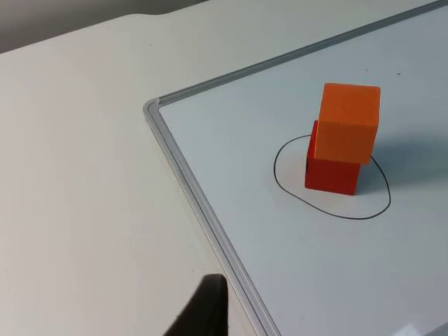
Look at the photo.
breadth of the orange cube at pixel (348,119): 4.9 centimetres
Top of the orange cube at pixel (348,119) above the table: 10.8 centimetres
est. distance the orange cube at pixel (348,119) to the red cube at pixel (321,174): 7.6 centimetres
